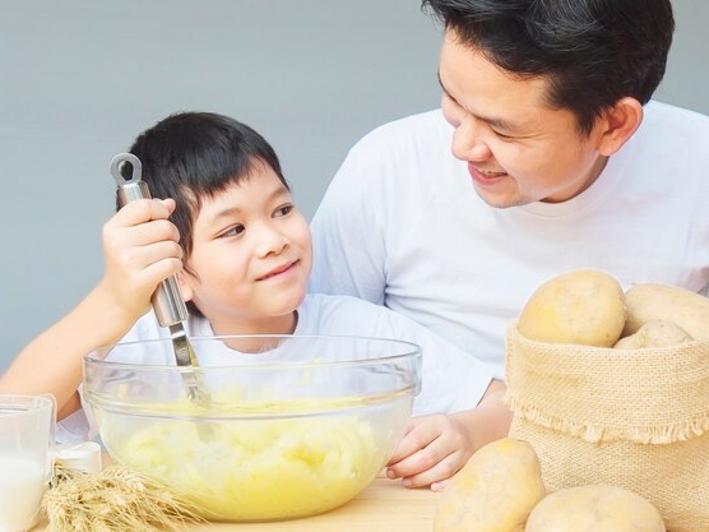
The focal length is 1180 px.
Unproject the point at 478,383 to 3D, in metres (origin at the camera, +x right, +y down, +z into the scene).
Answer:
(0.17, 0.16, 1.58)

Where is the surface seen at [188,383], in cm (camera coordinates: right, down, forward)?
(-14, 10, 100)

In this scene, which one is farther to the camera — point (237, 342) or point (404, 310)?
point (404, 310)

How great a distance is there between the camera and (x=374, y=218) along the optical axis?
181 centimetres

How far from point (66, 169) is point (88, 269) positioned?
8.7 inches

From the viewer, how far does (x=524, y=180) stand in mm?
1483

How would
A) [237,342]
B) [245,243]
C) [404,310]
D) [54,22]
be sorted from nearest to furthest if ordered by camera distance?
[237,342] < [245,243] < [404,310] < [54,22]

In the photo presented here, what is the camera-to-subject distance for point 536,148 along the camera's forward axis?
4.75 ft

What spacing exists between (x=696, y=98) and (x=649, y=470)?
1.94m

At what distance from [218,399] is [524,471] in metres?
0.30

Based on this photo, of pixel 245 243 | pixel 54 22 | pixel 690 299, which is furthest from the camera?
pixel 54 22

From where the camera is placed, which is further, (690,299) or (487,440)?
(487,440)

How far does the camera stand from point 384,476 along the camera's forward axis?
1224 mm

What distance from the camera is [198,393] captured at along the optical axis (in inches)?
39.9

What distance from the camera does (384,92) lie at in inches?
103

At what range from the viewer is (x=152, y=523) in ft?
3.23

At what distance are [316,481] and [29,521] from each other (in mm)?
243

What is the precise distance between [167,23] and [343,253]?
3.06 ft

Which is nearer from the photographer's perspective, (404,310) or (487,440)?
(487,440)

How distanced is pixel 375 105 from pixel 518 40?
1251 mm

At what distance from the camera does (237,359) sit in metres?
1.23

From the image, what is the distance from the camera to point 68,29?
8.15 ft

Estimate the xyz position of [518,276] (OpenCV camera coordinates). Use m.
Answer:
(0.24, 0.02, 1.75)
